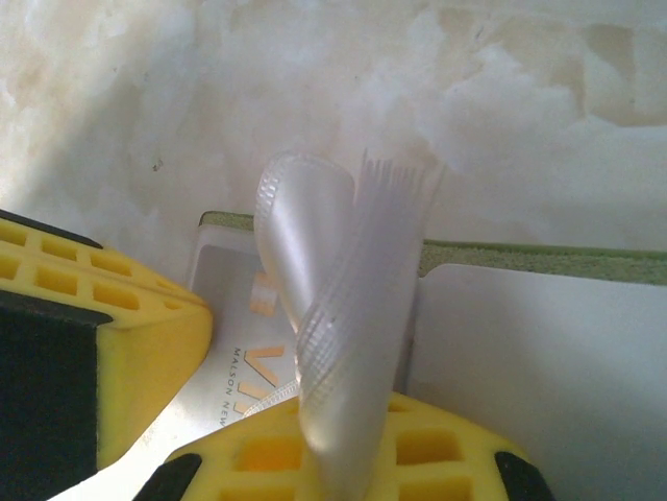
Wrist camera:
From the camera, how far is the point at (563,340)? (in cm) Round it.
About 9 centimetres from the camera.

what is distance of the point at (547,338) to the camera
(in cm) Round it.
About 9 centimetres.

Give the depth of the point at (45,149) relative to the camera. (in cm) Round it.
The camera is 19 centimetres from the point at (45,149).

